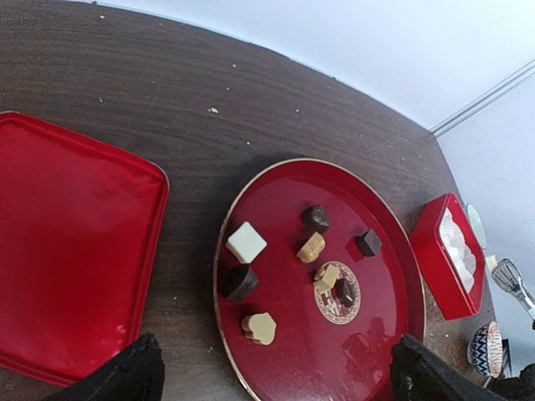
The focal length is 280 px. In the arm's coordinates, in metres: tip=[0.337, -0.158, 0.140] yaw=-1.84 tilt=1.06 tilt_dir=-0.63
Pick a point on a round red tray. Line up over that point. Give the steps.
Round red tray: pixel (329, 350)
Spot straight below the gripper: (186, 351)
Gap right in the picture ≈ 0.144 m
Gap up in the picture ≈ 0.007 m
Picture right, in the arm's axes = (cos(yaw), sin(yaw)) = (cos(-1.84), sin(-1.84)) = (-0.266, -0.964)
Picture up, in the arm's axes = (-sin(yaw), cos(yaw)) = (0.964, -0.266)
Move = gap right × picture right + gap up × picture up = 0.144 × (-0.266, -0.964) + 0.007 × (0.964, -0.266) = (-0.032, -0.141) m
New position = tip + move = (0.337, -0.158) + (-0.032, -0.141) = (0.305, -0.299) m
Length of the move = √((-0.032)² + (-0.141)²) = 0.145 m
Lined up before the move (within 0.02 m)? 0.145 ≥ 0.02, so no
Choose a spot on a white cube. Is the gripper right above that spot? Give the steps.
White cube: pixel (246, 242)
Spot straight below the gripper: (186, 351)
Gap right in the picture ≈ 0.036 m
Gap up in the picture ≈ 0.093 m
Picture right, in the arm's axes = (cos(yaw), sin(yaw)) = (cos(-1.84), sin(-1.84)) = (-0.266, -0.964)
Picture up, in the arm's axes = (-sin(yaw), cos(yaw)) = (0.964, -0.266)
Move = gap right × picture right + gap up × picture up = 0.036 × (-0.266, -0.964) + 0.093 × (0.964, -0.266) = (0.080, -0.059) m
New position = tip + move = (0.337, -0.158) + (0.080, -0.059) = (0.417, -0.217) m
Length of the move = √(0.080² + (-0.059)²) = 0.099 m
Lined up (within 0.02 m)? 0.099 ≥ 0.02, so no
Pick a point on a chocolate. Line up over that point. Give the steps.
Chocolate: pixel (242, 281)
Spot straight below the gripper: (186, 351)
Gap right in the picture ≈ 0.029 m
Gap up in the picture ≈ 0.056 m
Picture right, in the arm's axes = (cos(yaw), sin(yaw)) = (cos(-1.84), sin(-1.84)) = (-0.266, -0.964)
Picture up, in the arm's axes = (-sin(yaw), cos(yaw)) = (0.964, -0.266)
Move = gap right × picture right + gap up × picture up = 0.029 × (-0.266, -0.964) + 0.056 × (0.964, -0.266) = (0.046, -0.043) m
New position = tip + move = (0.337, -0.158) + (0.046, -0.043) = (0.383, -0.201) m
Length of the move = √(0.046² + (-0.043)²) = 0.063 m
Lined up before the move (within 0.02 m)? 0.063 ≥ 0.02, so no
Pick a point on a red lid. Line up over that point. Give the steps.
Red lid: pixel (82, 200)
Spot straight below the gripper: (186, 351)
Gap right in the picture ≈ -0.104 m
Gap up in the picture ≈ 0.097 m
Picture right, in the arm's axes = (cos(yaw), sin(yaw)) = (cos(-1.84), sin(-1.84)) = (-0.266, -0.964)
Picture up, in the arm's axes = (-sin(yaw), cos(yaw)) = (0.964, -0.266)
Move = gap right × picture right + gap up × picture up = -0.104 × (-0.266, -0.964) + 0.097 × (0.964, -0.266) = (0.121, 0.074) m
New position = tip + move = (0.337, -0.158) + (0.121, 0.074) = (0.458, -0.084) m
Length of the move = √(0.121² + 0.074²) = 0.142 m
Lined up before the move (within 0.02 m)? 0.142 ≥ 0.02, so no
